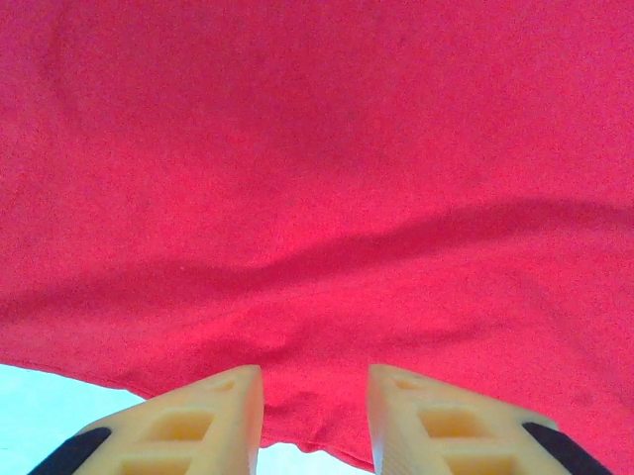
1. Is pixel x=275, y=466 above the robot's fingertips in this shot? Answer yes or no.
No
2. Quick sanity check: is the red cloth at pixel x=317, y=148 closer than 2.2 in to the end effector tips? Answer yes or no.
No
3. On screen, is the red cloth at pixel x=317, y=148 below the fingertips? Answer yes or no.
No
